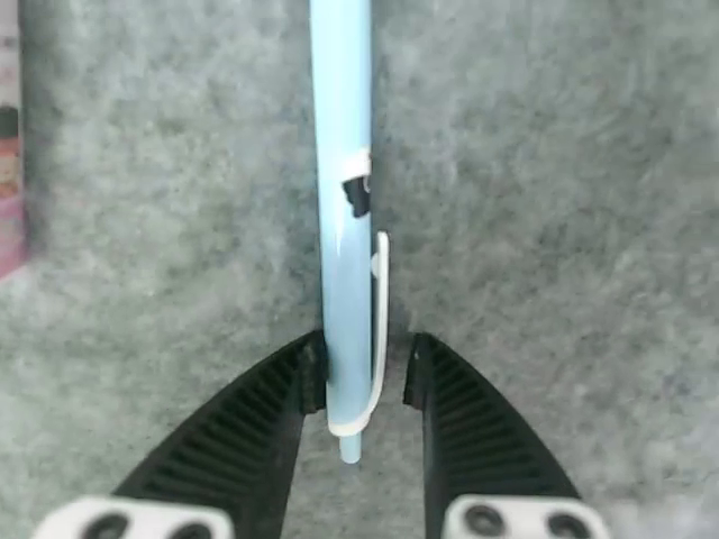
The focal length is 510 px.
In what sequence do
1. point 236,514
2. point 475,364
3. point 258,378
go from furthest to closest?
point 475,364, point 258,378, point 236,514

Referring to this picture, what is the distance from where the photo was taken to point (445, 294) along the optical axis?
0.136m

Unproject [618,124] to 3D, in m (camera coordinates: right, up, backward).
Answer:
(0.059, 0.035, -0.121)

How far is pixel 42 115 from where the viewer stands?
0.120 metres

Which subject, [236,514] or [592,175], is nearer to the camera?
[236,514]

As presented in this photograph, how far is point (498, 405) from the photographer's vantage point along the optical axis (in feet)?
0.336

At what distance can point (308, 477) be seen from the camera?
0.152 m

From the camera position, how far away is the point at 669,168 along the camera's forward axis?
12.4 cm

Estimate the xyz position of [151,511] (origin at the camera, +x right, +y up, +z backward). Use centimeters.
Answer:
(-3.1, -3.5, -7.3)

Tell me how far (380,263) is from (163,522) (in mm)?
76

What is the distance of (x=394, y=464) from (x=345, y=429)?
2.3 cm

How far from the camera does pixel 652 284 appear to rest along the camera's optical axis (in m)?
0.134

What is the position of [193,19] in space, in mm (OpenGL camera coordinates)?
(-39, 56, -114)

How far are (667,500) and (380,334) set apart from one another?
0.107 meters

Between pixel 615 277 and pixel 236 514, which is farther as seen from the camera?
pixel 615 277

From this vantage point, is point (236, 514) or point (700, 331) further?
point (700, 331)

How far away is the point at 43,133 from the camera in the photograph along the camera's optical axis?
0.122m

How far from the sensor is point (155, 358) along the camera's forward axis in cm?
14.1

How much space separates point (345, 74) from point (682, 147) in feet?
0.271

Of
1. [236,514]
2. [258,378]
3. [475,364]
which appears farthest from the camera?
[475,364]

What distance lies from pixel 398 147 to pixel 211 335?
7.1cm

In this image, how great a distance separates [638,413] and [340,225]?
4.07 inches

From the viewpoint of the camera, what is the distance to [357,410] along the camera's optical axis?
13.8cm
